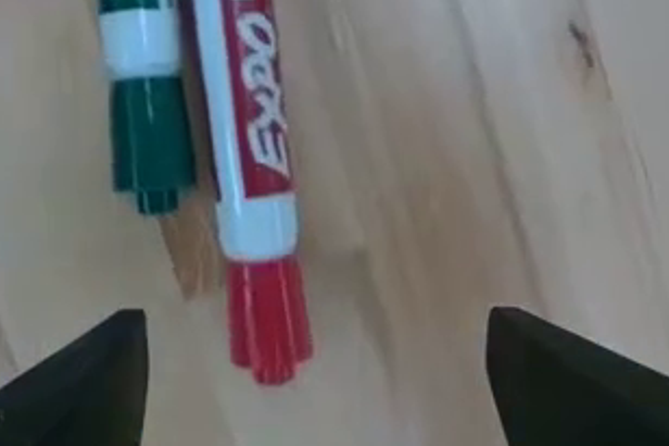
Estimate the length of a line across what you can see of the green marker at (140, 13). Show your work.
Actual span ≈ 1.5 cm
Opposite edges: (101, 17), (175, 10)
Span in the image = √((175 − 101)² + (17 − 10)²) = 74 px
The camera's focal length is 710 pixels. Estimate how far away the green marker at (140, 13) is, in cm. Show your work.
Distance = focal length × actual span ÷ span in the image = 710 × 1.5 ÷ 74 = 14.4 cm
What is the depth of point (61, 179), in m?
0.161
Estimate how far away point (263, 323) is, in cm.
14.7
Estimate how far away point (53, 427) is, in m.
0.069
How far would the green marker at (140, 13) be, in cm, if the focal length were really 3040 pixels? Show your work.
Distance = focal length × actual span ÷ span in the image = 3040 × 1.5 ÷ 74 = 61.6 cm
